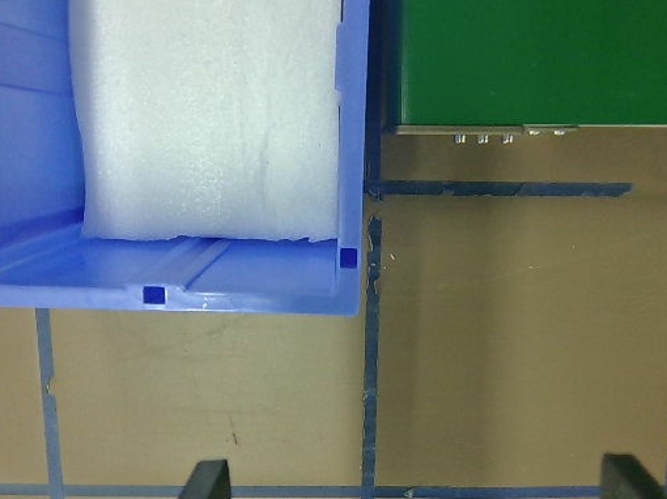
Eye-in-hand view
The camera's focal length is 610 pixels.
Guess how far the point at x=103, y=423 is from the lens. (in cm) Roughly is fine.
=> Approx. 46 centimetres.
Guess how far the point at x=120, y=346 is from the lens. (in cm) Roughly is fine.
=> Approx. 45 centimetres.
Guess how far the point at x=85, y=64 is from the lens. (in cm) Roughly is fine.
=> Approx. 39 centimetres.
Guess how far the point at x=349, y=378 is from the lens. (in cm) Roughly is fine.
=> Approx. 45 centimetres.
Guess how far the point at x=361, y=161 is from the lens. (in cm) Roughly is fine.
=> Approx. 30 centimetres.
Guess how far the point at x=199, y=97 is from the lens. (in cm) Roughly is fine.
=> Approx. 39 centimetres.
